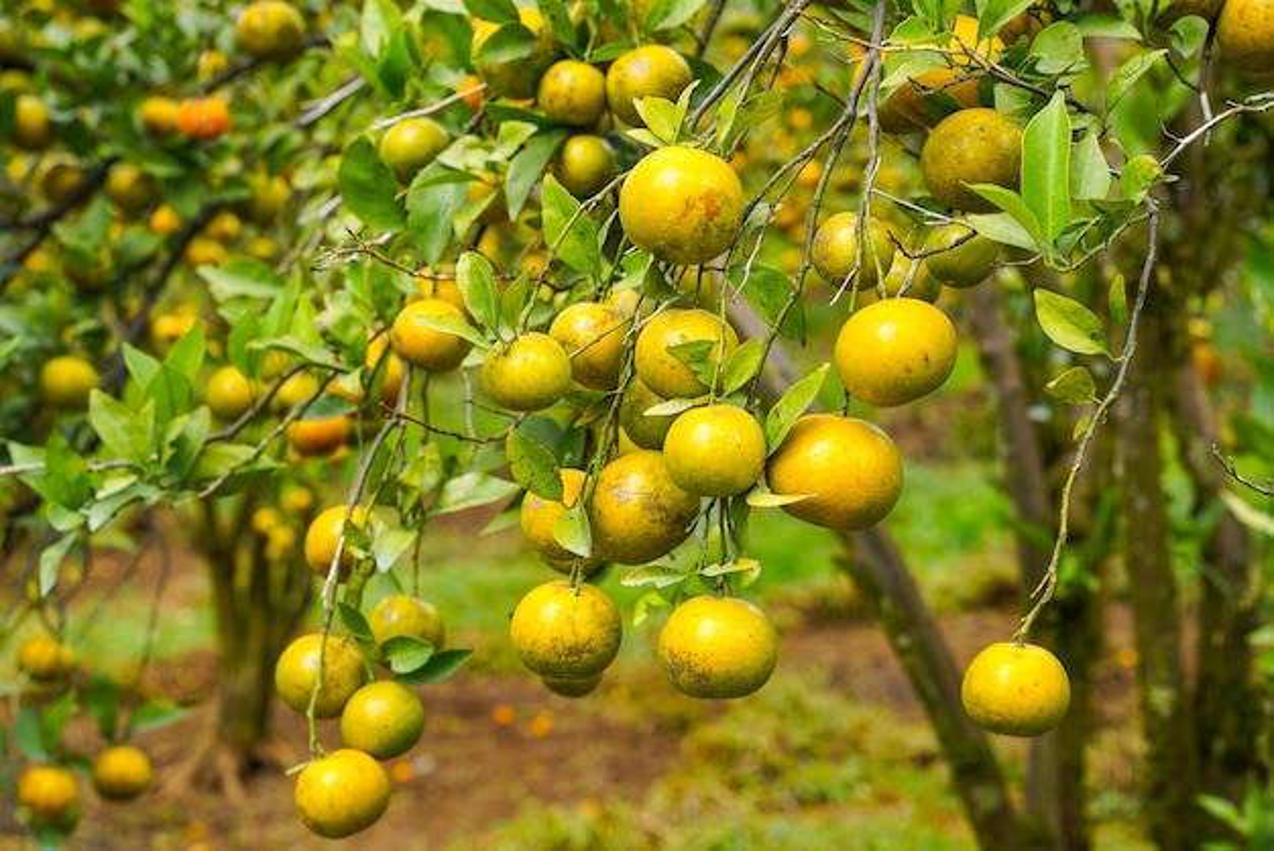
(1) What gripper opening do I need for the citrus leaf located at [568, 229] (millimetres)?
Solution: 28 millimetres
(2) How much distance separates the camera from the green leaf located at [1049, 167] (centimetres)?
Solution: 104.4 centimetres
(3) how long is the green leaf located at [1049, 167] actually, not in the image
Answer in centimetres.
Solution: 7.8 centimetres
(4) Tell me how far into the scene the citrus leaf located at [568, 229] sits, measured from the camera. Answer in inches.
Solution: 42.6 inches
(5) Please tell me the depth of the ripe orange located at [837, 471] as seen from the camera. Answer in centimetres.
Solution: 104.5 centimetres
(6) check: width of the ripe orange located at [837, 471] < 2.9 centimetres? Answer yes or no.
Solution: no
